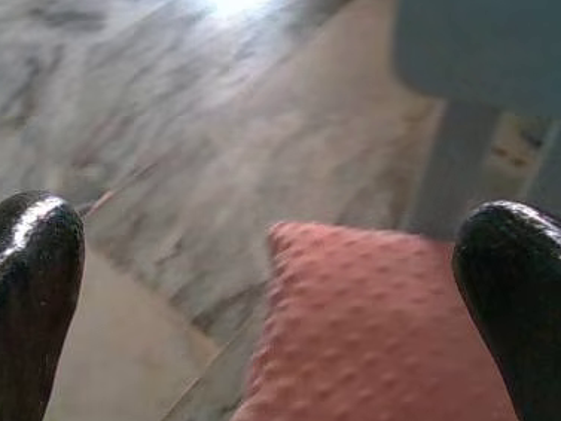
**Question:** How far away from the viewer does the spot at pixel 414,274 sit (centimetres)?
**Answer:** approx. 48.8 cm

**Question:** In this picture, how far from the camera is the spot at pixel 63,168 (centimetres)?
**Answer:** approx. 99.4 cm

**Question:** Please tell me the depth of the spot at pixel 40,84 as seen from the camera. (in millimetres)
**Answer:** approx. 1115 mm

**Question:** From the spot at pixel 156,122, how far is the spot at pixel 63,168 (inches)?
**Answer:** approx. 7.4 in

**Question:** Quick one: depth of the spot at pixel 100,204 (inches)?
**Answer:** approx. 37.7 in

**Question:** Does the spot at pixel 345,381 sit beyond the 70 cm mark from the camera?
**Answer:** no

